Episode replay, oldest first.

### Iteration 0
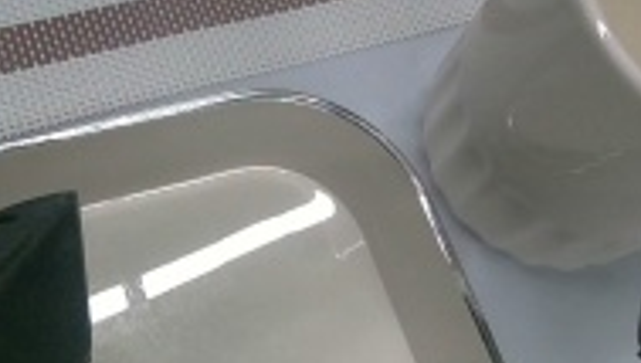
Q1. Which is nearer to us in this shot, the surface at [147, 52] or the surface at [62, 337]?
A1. That's the surface at [62, 337].

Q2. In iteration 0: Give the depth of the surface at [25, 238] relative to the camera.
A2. Around 3.2 in.


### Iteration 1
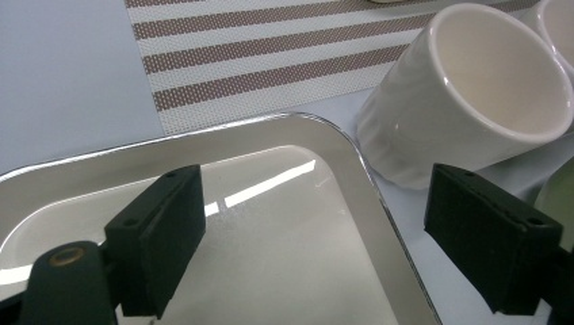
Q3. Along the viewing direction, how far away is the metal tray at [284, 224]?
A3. Around 5.3 in.

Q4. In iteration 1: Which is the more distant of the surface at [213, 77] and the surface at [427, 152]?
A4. The surface at [213, 77] is further.

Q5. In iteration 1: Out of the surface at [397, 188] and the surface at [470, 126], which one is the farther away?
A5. The surface at [397, 188] is further away.

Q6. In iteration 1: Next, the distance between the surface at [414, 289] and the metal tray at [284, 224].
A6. roughly 2.4 in

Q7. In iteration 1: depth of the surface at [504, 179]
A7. The surface at [504, 179] sits about 7.1 in away.

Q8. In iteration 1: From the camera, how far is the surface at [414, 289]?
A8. It's 4.7 in away.

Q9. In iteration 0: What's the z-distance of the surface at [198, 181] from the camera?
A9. Maybe 6.0 in.

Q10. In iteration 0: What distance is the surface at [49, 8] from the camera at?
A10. The camera is 6.4 in from the surface at [49, 8].

